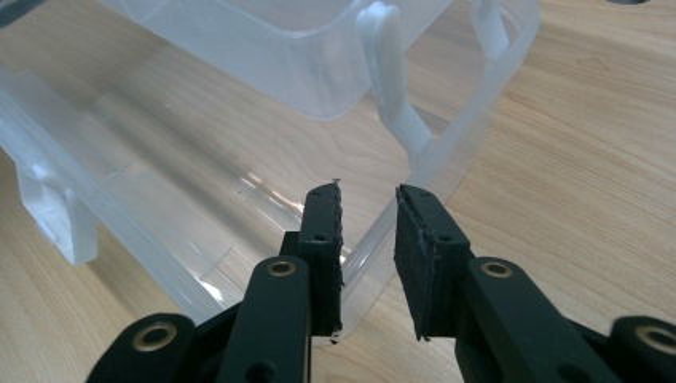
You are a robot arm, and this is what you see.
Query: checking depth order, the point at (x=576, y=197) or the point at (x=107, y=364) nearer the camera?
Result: It looks like the point at (x=107, y=364) is nearer.
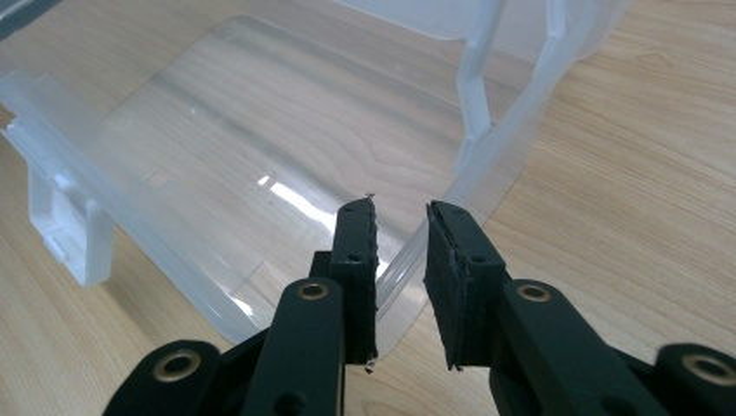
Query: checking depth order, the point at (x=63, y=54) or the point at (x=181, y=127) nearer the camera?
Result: It looks like the point at (x=181, y=127) is nearer.
